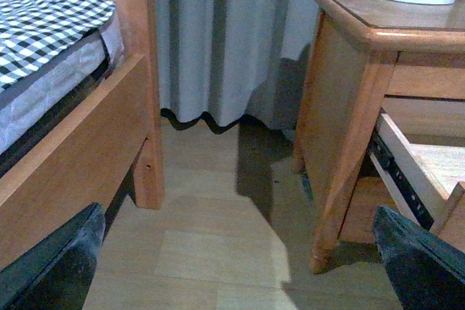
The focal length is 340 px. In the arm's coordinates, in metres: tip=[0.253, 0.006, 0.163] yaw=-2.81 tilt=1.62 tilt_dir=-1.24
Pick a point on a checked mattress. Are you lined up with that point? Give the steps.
Checked mattress: at (13, 32)
Spot straight below the gripper: below the picture
Error right in the picture ≈ -0.218 m
Error up in the picture ≈ 0.301 m
Picture right, in the arm's axes = (cos(yaw), sin(yaw)) = (cos(-2.81), sin(-2.81)) = (-0.946, -0.326)
Picture up, in the arm's axes = (-sin(yaw), cos(yaw)) = (0.326, -0.946)
Move = error right × picture right + error up × picture up = -0.218 × (-0.946, -0.326) + 0.301 × (0.326, -0.946) = (0.304, -0.214) m
New position = tip + move = (0.253, 0.006) + (0.304, -0.214) = (0.557, -0.208) m
Distance to move = √(0.304² + (-0.214)²) = 0.372 m
Lined up (within 0.02 m)? 0.372 ≥ 0.02, so no
